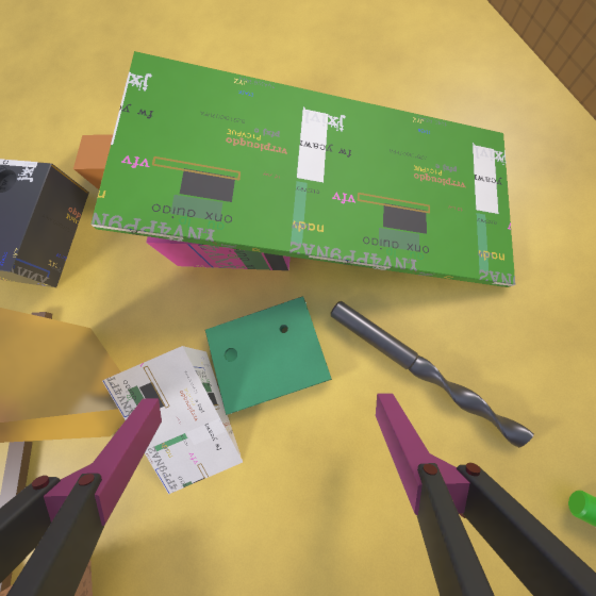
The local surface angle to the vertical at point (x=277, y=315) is 90°.
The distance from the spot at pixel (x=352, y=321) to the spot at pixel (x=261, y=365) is 6.4 cm.
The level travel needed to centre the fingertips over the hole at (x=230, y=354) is 4.5 cm.
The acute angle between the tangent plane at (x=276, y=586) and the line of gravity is 90°.
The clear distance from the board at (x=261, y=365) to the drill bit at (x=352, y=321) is 1.2 cm.
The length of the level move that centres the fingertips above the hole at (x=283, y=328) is 4.6 cm.
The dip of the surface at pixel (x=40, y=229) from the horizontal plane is 90°.
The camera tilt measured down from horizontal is 74°.
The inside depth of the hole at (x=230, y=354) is 0.3 cm.
